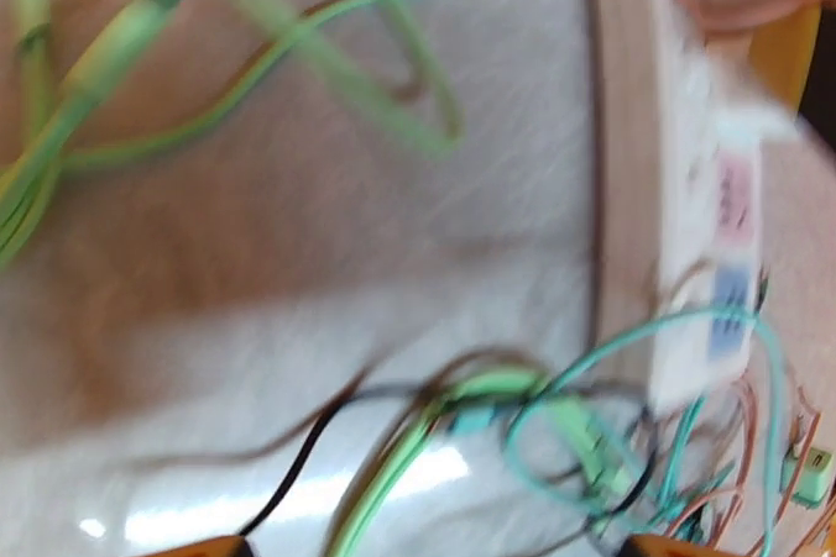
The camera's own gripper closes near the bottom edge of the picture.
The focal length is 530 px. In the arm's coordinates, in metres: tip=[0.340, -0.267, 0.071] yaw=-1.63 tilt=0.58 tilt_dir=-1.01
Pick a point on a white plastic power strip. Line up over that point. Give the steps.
White plastic power strip: at (685, 126)
Where the gripper would land: (333, 440)
Error right in the image ~ 0.107 m
Error up in the image ~ 0.095 m
Image right, in the arm's axes = (cos(yaw), sin(yaw)) = (cos(-1.63), sin(-1.63)) = (-0.059, -0.998)
Image up, in the arm's axes = (-sin(yaw), cos(yaw)) = (0.998, -0.059)
Move = error right * image right + error up * image up = 0.107 * (-0.059, -0.998) + 0.095 * (0.998, -0.059) = (0.088, -0.112) m
Target = tip + move = (0.340, -0.267) + (0.088, -0.112) = (0.428, -0.379) m
Distance to move = sqrt(0.088**2 + (-0.112)**2) = 0.142 m
Already lined up (within 0.02 m)? 0.142 >= 0.02, so no
